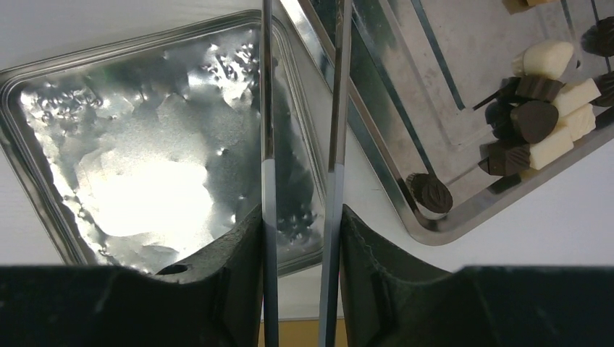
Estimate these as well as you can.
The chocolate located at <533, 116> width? 3.3 cm
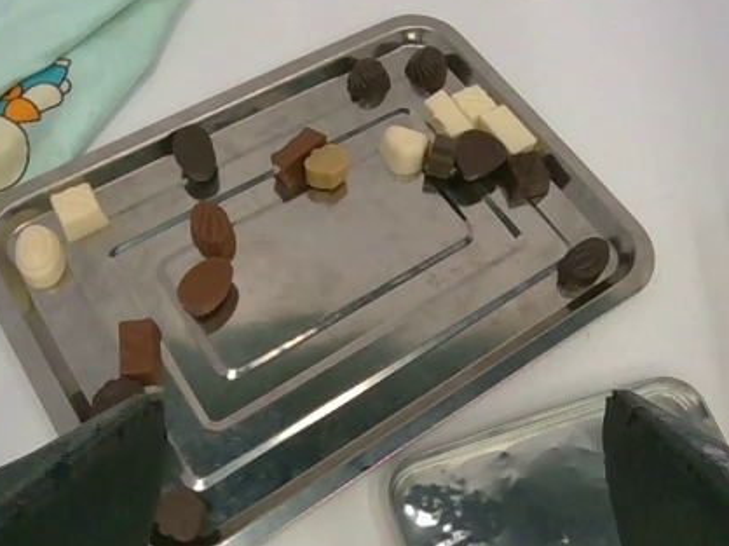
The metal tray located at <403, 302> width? 34.5 cm
